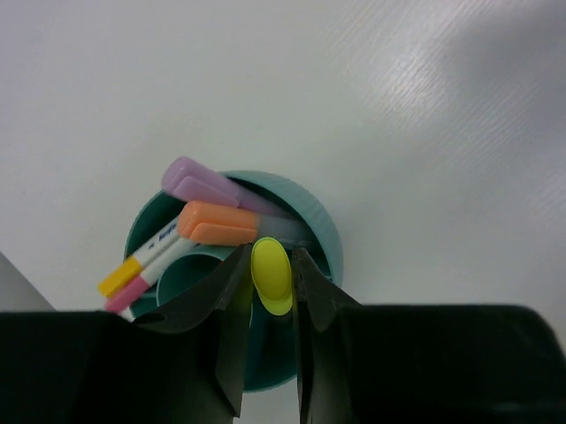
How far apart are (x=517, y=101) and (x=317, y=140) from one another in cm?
14.7

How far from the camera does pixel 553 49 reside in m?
0.24

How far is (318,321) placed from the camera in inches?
2.72

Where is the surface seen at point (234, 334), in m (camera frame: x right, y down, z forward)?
(-0.016, 0.038, 0.108)

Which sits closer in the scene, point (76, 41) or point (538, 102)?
point (538, 102)

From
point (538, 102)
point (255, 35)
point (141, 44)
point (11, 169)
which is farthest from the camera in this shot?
point (11, 169)

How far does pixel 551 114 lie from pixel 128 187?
35.7 centimetres

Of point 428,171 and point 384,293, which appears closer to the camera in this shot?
point 428,171

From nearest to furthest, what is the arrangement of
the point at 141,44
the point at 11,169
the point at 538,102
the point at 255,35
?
1. the point at 538,102
2. the point at 255,35
3. the point at 141,44
4. the point at 11,169

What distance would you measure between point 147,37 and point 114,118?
8.1 cm

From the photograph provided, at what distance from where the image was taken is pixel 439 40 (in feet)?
0.83

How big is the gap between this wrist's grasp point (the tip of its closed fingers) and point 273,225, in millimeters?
68

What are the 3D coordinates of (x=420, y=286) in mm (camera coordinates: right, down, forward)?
(109, 61, 282)

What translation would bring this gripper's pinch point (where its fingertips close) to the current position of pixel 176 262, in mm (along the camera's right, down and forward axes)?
(-59, 12, 56)

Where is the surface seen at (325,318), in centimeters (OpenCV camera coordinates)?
(0.8, 2.2, 7.1)

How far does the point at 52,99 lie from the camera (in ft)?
1.13

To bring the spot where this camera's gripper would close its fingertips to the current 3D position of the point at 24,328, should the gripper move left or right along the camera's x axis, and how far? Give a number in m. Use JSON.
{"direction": "left", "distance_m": 0.019}

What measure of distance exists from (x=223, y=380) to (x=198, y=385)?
25mm

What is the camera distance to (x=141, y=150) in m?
0.33

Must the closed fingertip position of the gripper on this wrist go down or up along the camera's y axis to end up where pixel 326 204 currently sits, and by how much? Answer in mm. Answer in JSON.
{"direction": "up", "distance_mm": 25}

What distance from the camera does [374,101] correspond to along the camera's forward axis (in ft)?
0.88

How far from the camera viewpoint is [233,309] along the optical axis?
10.4cm

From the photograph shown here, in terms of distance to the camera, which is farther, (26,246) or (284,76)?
(26,246)

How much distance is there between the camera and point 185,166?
0.17 m

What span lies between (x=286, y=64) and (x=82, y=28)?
0.20 meters

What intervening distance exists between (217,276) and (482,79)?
24.6 centimetres

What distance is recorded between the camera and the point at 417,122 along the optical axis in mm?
264
